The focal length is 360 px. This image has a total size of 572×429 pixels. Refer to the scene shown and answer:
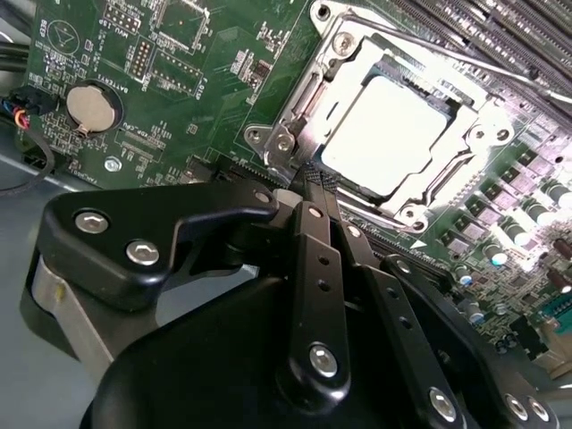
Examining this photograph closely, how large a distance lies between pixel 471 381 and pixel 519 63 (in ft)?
0.401

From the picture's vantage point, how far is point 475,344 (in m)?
0.092

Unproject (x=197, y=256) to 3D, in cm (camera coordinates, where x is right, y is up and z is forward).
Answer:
(-2.5, -1.3, 10.2)

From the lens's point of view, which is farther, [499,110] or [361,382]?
[499,110]

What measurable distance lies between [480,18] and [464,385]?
0.412 feet

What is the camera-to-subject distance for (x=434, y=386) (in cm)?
6.7

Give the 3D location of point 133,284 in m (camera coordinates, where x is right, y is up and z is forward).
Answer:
(-0.028, -0.014, 0.066)

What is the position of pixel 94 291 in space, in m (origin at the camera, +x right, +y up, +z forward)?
(-0.037, -0.016, 0.069)

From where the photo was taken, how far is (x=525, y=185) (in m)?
0.160

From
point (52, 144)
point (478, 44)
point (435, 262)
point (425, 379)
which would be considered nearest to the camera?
point (425, 379)

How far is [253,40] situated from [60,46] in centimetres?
7.8

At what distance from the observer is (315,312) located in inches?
2.87

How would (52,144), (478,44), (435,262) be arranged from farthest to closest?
(435,262) → (52,144) → (478,44)

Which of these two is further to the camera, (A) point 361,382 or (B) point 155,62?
(B) point 155,62

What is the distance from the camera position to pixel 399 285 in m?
0.098

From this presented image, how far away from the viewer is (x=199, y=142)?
0.161 metres

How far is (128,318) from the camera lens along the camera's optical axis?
7.0 cm

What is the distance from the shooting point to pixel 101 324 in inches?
2.60

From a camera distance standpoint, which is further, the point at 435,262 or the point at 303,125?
the point at 435,262

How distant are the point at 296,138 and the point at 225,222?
0.068 m

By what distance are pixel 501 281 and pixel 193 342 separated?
7.69 inches

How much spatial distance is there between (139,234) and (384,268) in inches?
3.01

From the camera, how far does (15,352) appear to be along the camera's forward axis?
0.221 m
